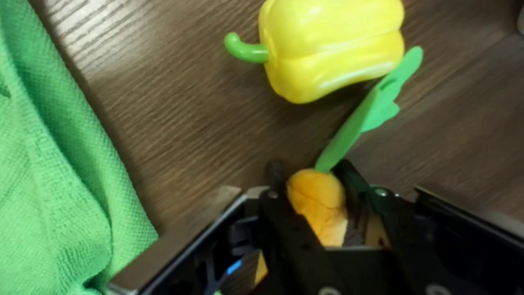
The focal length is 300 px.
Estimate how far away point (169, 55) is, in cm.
16.0
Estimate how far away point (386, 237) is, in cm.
9.5
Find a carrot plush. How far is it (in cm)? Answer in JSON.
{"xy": [315, 189], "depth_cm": 14.1}
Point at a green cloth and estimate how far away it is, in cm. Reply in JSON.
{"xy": [77, 230], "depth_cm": 16.2}
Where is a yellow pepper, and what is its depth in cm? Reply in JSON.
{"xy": [330, 46], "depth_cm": 12.6}
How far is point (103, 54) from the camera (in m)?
0.155
